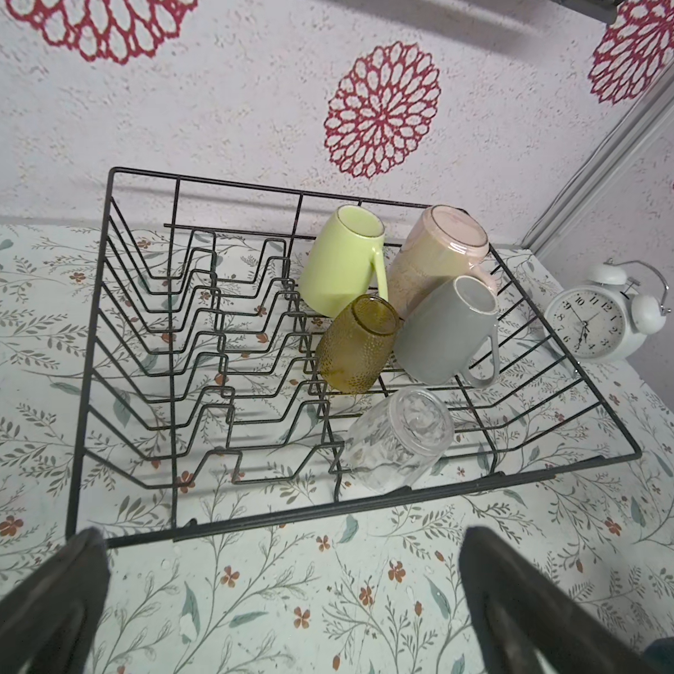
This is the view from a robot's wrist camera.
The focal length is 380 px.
The actual length of the amber tumbler is close to 9.9 cm.
The true width of the amber tumbler is 6.5 cm.
Of the two, the dish rack and the white alarm clock, the one nearest the camera is the dish rack.
The estimated distance from the grey mug near (450, 324) to the yellow-green mug near (345, 260) is 12.6 cm.
